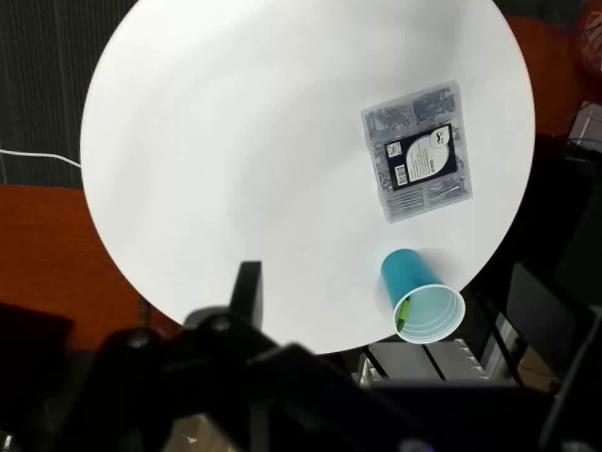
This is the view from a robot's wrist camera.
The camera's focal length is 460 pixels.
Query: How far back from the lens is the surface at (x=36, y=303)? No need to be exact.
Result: Approx. 148 cm.
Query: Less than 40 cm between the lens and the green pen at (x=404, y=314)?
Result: No.
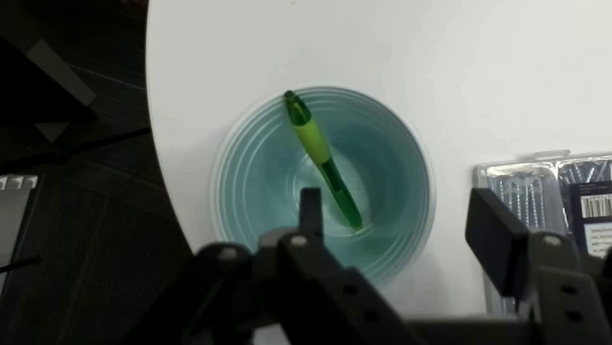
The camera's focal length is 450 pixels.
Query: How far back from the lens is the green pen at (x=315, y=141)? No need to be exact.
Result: Approx. 21 cm.
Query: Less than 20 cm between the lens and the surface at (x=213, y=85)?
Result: No.
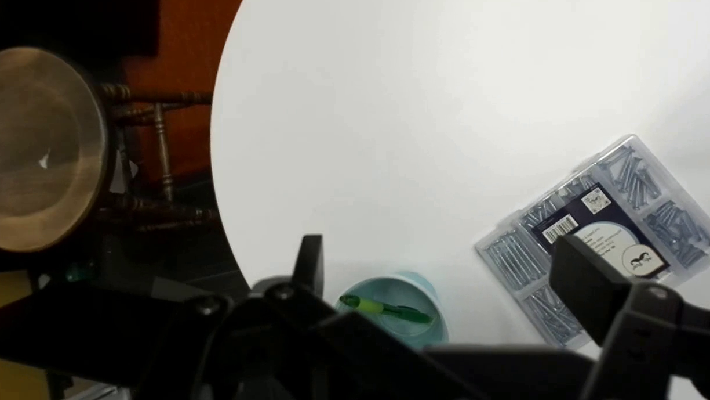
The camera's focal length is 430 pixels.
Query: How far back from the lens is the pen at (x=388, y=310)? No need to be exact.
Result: Approx. 35 cm.
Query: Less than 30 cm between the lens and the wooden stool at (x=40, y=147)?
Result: No.
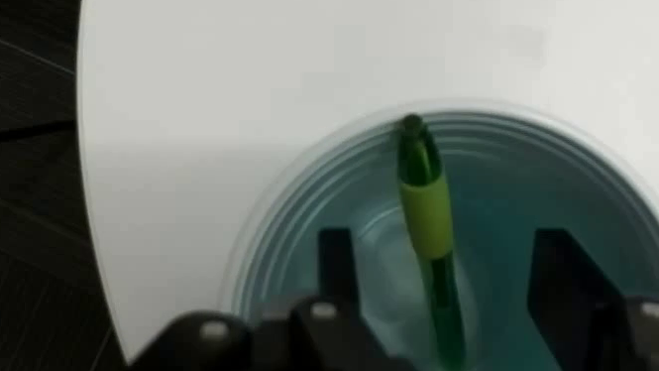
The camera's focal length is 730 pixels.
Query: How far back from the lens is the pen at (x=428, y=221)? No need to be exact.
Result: Approx. 16 cm.
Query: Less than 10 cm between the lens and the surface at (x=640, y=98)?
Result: No.
